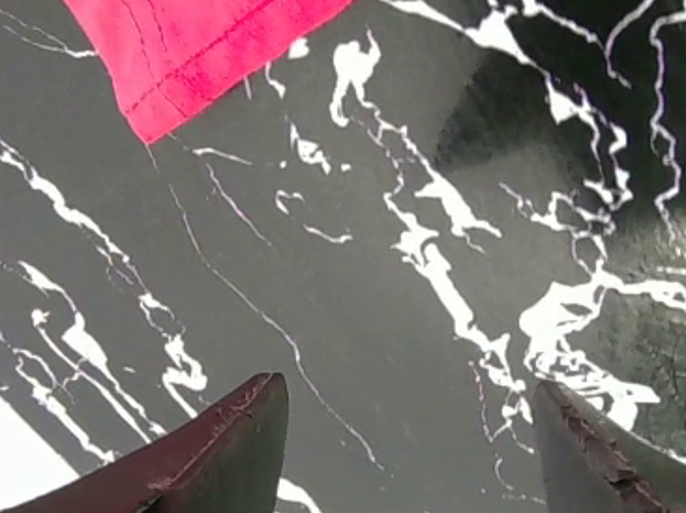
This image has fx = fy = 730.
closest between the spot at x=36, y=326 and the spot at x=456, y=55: The spot at x=456, y=55.
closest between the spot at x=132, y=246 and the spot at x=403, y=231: The spot at x=403, y=231.
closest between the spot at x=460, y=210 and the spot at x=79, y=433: The spot at x=460, y=210.
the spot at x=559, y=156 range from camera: 16cm.
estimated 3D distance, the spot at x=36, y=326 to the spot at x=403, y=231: 16cm.
